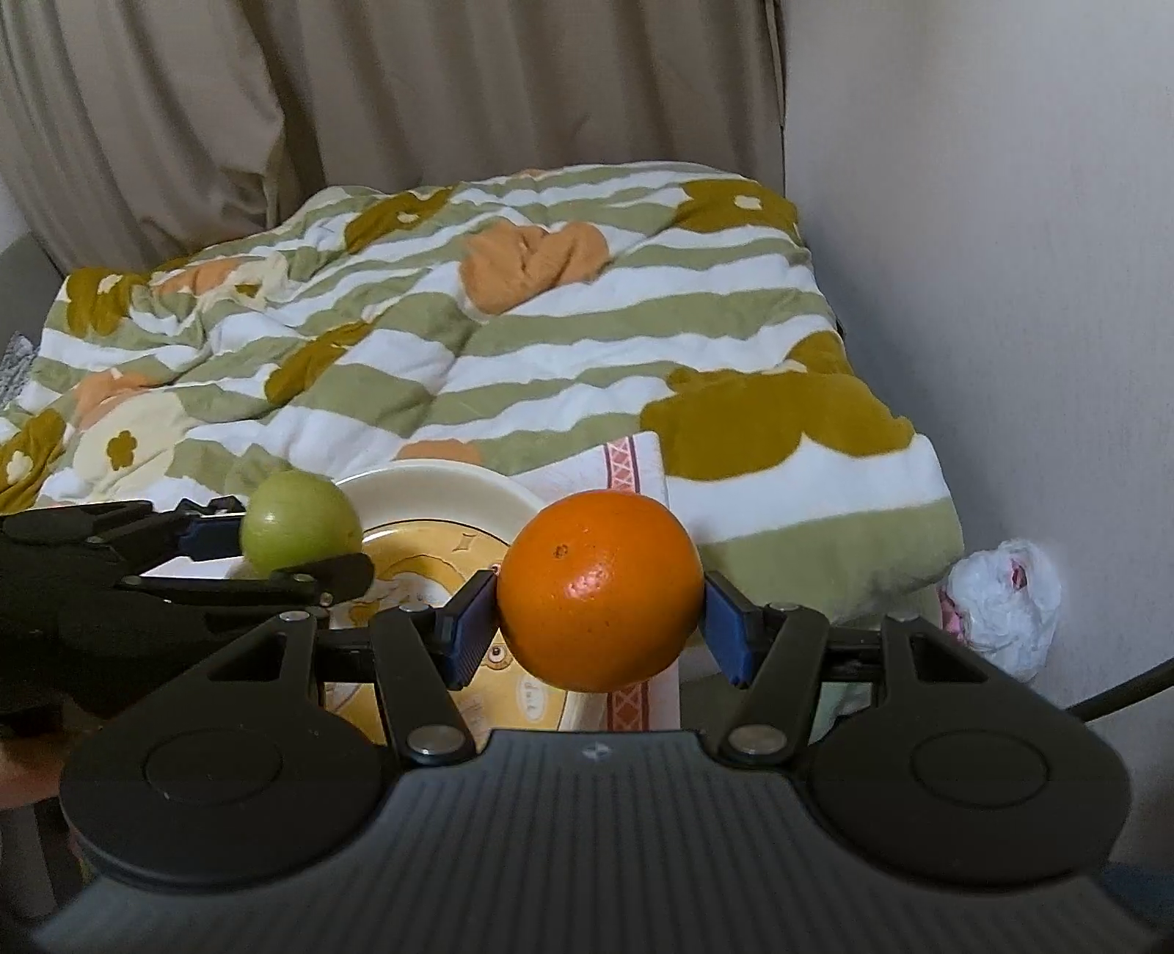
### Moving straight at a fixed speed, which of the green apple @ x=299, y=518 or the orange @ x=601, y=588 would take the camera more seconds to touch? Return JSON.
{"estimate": "the green apple"}

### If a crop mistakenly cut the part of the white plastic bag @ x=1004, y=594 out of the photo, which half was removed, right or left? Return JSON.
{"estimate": "right"}

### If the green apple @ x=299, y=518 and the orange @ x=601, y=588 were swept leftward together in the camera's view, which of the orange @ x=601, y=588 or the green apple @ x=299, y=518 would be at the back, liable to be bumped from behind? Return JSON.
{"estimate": "the orange"}

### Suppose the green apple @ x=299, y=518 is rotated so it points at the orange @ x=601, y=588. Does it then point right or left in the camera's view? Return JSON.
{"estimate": "right"}

